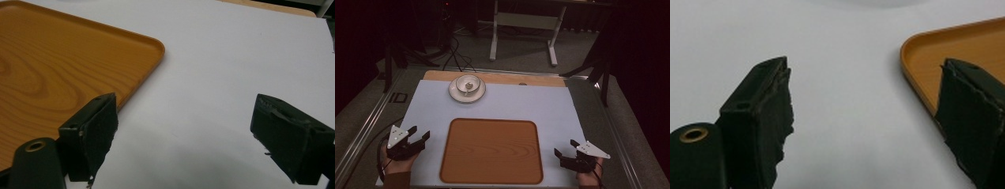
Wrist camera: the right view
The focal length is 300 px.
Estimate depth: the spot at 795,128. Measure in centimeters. It's about 20.3cm away.
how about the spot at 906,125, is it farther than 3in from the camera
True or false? true
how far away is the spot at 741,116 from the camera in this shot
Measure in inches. Estimated at 2.8in.
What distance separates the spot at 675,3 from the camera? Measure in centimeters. Depth: 29.8cm.
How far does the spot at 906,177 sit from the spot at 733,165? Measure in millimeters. approx 129mm
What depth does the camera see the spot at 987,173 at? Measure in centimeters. Approximately 7.8cm.
